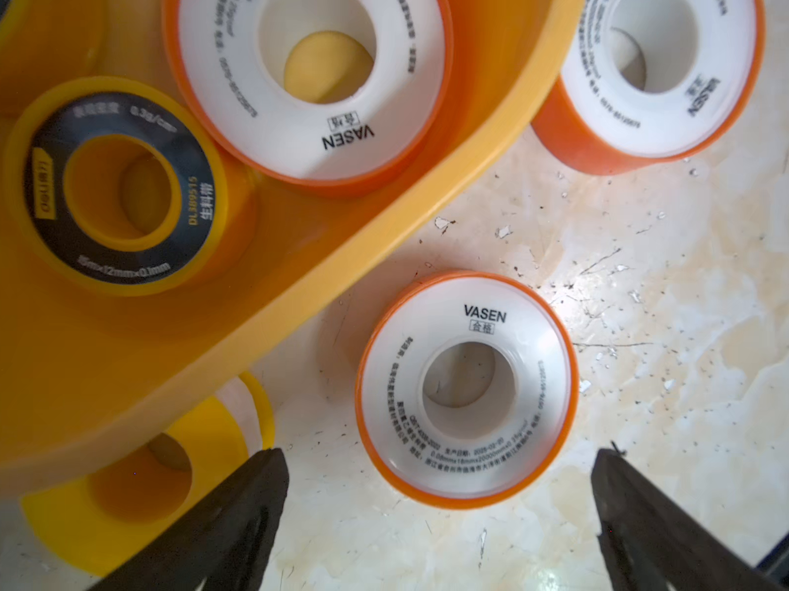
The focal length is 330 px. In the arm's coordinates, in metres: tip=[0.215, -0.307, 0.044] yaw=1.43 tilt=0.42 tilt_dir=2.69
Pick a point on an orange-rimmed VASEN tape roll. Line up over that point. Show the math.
Orange-rimmed VASEN tape roll: pixel (468, 370)
Where the gripper would land: (426, 456)
Gap right in the picture ≈ 0.019 m
Gap up in the picture ≈ 0.018 m
Picture right, in the arm's axes = (cos(yaw), sin(yaw)) = (cos(1.43), sin(1.43)) = (0.140, 0.990)
Picture up, in the arm's axes = (-sin(yaw), cos(yaw)) = (-0.990, 0.140)
Move = gap right · picture right + gap up · picture up = 0.019 · (0.140, 0.990) + 0.018 · (-0.990, 0.140) = (-0.015, 0.021) m
New position = tip + move = (0.215, -0.307) + (-0.015, 0.021) = (0.200, -0.286) m
Distance to move = √((-0.015)² + 0.021²) = 0.026 m
Lined up before the move (within 0.02 m)? 0.026 ≥ 0.02, so no
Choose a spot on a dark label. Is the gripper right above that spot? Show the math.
Dark label: pixel (103, 114)
Where the gripper would land: (426, 456)
Gap right in the picture ≈ -0.085 m
Gap up in the picture ≈ 0.093 m
Picture right, in the arm's axes = (cos(yaw), sin(yaw)) = (cos(1.43), sin(1.43)) = (0.140, 0.990)
Picture up, in the arm's axes = (-sin(yaw), cos(yaw)) = (-0.990, 0.140)
Move = gap right · picture right + gap up · picture up = -0.085 · (0.140, 0.990) + 0.093 · (-0.990, 0.140) = (-0.104, -0.071) m
New position = tip + move = (0.215, -0.307) + (-0.104, -0.071) = (0.111, -0.378) m
Distance to move = √((-0.104)² + (-0.071)²) = 0.126 m
Lined up (within 0.02 m)? 0.126 ≥ 0.02, so no
